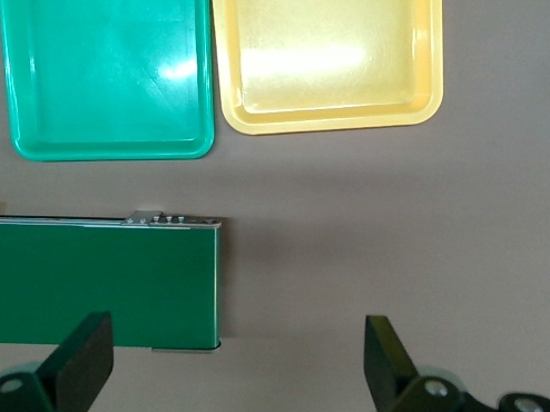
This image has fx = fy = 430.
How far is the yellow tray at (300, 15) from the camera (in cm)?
50.3
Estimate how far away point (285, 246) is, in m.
0.565
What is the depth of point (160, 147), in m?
0.539
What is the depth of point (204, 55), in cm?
51.8
